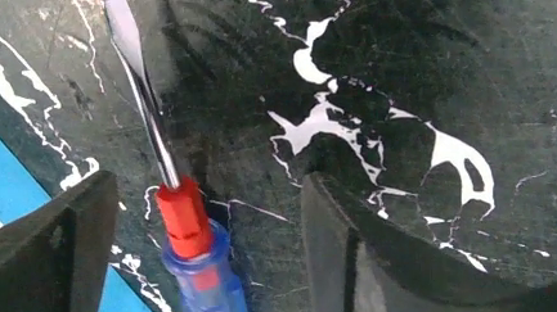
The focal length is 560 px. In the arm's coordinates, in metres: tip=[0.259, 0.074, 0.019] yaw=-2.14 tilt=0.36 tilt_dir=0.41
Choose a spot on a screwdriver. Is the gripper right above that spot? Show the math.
Screwdriver: at (198, 239)
Going straight down, the gripper lands at: (216, 159)
Error right in the image ~ -0.002 m
Error up in the image ~ -0.023 m
Image right, in the arm's axes = (cos(yaw), sin(yaw)) = (cos(-2.14), sin(-2.14)) = (-0.539, -0.842)
Image up, in the arm's axes = (-sin(yaw), cos(yaw)) = (0.842, -0.539)
Move = error right * image right + error up * image up = -0.002 * (-0.539, -0.842) + (-0.023) * (0.842, -0.539) = (-0.018, 0.014) m
Goal = tip + move = (0.259, 0.074) + (-0.018, 0.014) = (0.241, 0.088) m
Length of the move = sqrt((-0.018)**2 + 0.014**2) = 0.023 m
Lined up (within 0.02 m)? 0.023 >= 0.02, so no
